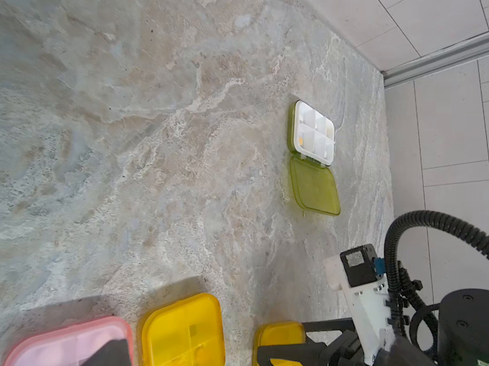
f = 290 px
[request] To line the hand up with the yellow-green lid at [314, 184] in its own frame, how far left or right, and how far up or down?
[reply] The alignment correction needed for the yellow-green lid at [314, 184] in gripper coordinates is 0.080 metres to the right and 0.099 metres down.
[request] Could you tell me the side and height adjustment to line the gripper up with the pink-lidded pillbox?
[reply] Just 0.127 metres to the left and 0.080 metres down.
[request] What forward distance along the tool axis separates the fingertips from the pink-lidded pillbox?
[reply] Still 0.051 metres.
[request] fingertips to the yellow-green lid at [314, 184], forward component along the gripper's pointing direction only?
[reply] Estimated 0.300 metres.
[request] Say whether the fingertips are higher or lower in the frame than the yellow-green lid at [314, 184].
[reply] The fingertips are lower in the frame.
